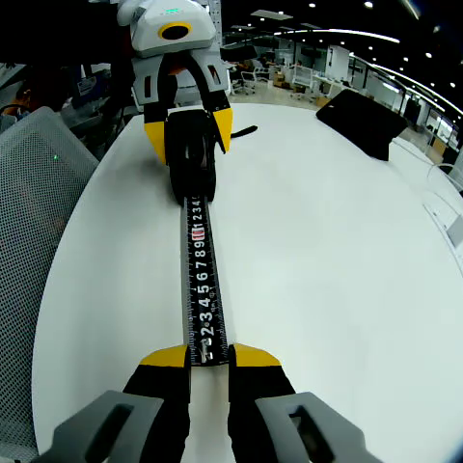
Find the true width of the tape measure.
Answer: It's about 2.4cm across.
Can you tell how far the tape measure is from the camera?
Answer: The camera is 13.1cm from the tape measure.
